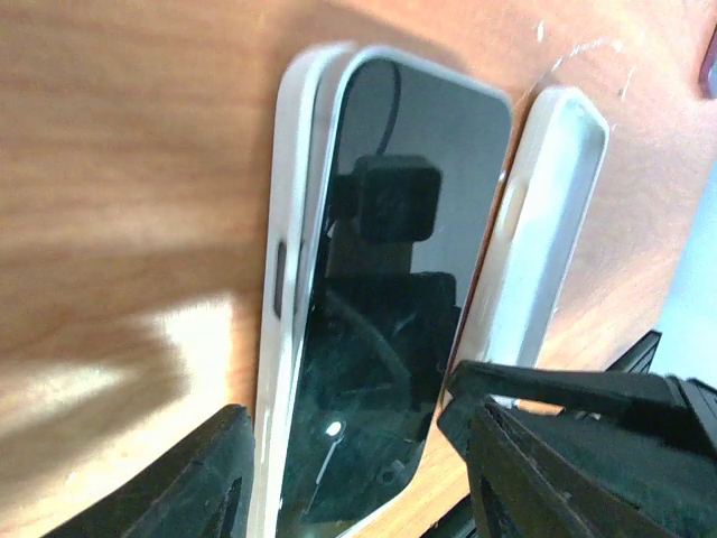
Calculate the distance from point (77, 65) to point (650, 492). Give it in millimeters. Around 164 mm.
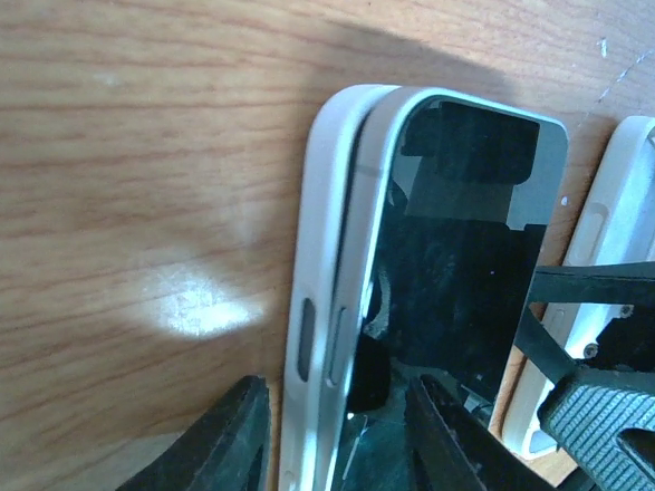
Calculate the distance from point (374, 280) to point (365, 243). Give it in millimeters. Around 8 mm.
